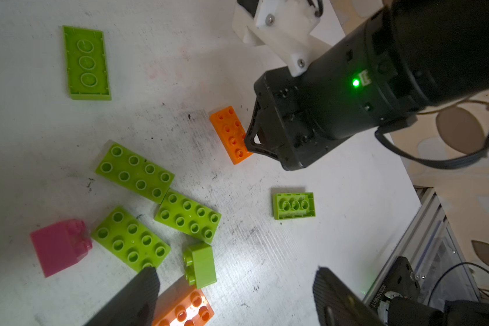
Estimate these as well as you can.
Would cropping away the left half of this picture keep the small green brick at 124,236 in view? No.
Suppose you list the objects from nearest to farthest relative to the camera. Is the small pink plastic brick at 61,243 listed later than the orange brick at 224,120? No.
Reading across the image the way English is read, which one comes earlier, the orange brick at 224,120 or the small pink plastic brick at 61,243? The small pink plastic brick.
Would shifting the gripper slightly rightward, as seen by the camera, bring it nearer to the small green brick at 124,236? No.
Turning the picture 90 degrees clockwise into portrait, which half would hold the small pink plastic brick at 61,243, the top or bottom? Top.
